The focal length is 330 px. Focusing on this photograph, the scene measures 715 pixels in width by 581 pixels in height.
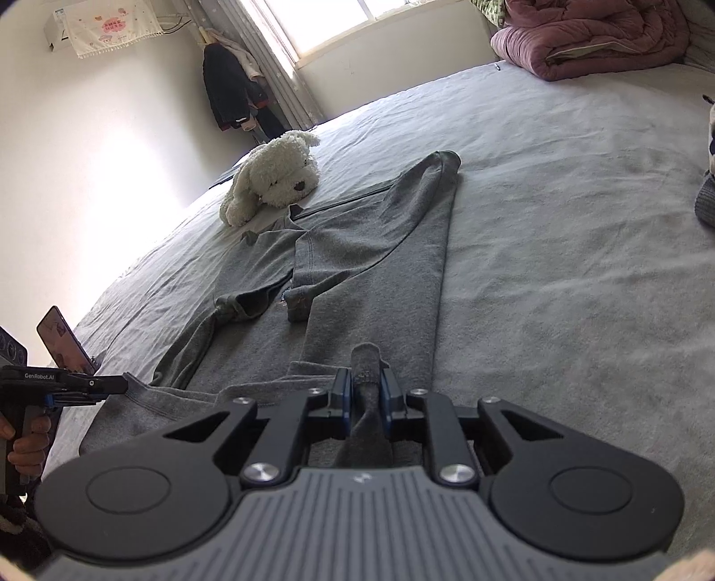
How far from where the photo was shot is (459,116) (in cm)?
55.1

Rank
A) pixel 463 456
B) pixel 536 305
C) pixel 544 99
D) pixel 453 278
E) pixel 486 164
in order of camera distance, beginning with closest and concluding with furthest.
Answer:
pixel 463 456 → pixel 536 305 → pixel 453 278 → pixel 486 164 → pixel 544 99

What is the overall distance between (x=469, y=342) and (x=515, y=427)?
0.108m

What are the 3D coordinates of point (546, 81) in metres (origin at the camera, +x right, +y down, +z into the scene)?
(0.423, -0.486, 0.544)

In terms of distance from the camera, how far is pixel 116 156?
1553 mm

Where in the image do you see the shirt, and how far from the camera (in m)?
[380, 268], 0.258 m

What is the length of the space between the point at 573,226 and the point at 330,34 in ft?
8.918

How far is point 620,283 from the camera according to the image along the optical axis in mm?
151

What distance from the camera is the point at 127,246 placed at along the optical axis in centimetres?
166.0

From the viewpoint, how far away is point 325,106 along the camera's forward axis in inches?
92.47

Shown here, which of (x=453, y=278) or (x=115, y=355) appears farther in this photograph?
(x=115, y=355)

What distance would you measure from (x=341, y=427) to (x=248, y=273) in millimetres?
331

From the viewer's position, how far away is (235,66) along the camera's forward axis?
197.1 centimetres

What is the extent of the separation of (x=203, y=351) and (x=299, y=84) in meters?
2.567

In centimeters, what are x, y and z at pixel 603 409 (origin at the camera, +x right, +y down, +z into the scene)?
(10.8, 5.0, 11.2)

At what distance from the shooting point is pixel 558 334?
0.501ft

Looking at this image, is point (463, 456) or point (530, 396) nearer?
point (463, 456)

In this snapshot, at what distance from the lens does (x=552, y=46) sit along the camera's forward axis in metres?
0.487
